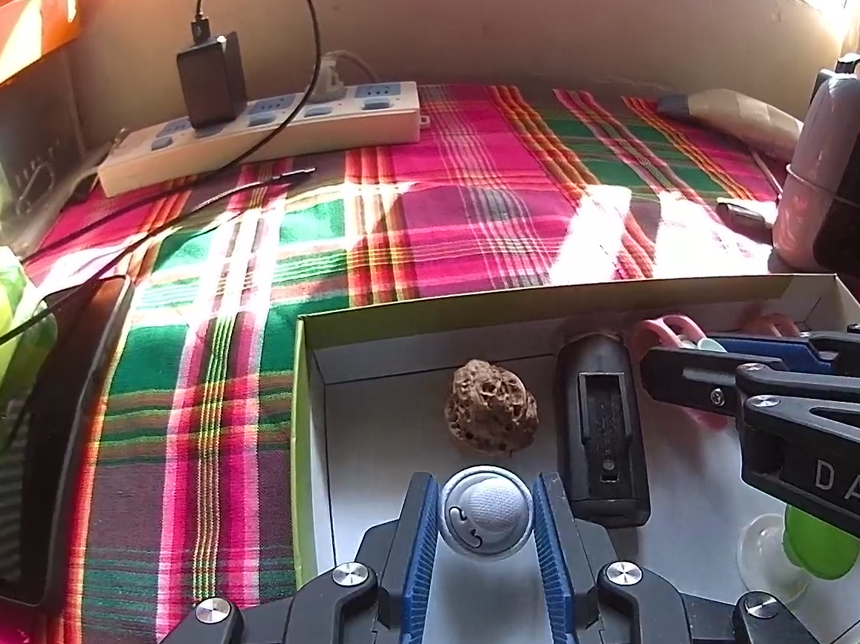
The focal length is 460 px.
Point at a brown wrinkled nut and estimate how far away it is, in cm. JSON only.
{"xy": [490, 409], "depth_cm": 12.6}
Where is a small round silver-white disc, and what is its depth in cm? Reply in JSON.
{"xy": [487, 513], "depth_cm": 10.7}
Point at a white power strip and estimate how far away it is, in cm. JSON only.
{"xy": [281, 142], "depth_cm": 26.0}
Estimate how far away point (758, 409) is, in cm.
8.1
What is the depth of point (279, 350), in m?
0.166
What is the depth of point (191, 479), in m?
0.132
